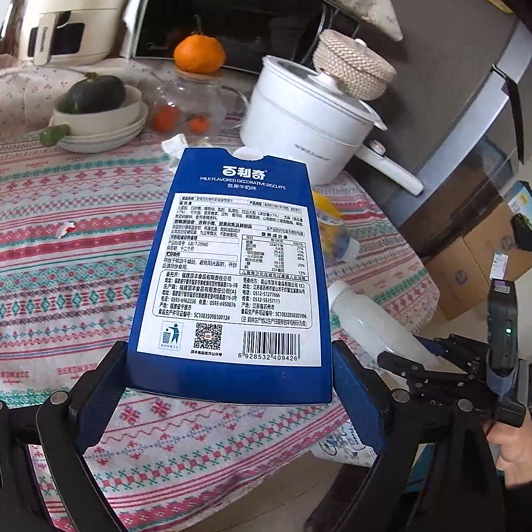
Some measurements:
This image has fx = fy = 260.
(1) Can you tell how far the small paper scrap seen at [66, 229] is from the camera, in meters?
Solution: Roughly 0.256 meters from the viewpoint.
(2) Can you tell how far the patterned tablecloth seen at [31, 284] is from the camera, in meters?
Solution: Roughly 0.210 meters from the viewpoint.
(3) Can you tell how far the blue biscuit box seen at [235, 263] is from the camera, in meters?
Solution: Roughly 0.114 meters from the viewpoint.
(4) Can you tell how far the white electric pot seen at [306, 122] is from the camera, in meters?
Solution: Roughly 0.334 meters from the viewpoint.
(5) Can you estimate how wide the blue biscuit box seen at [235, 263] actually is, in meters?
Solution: Just about 0.081 meters.
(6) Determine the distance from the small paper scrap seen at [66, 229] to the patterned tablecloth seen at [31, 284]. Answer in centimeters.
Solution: That's roughly 8.0 centimeters.
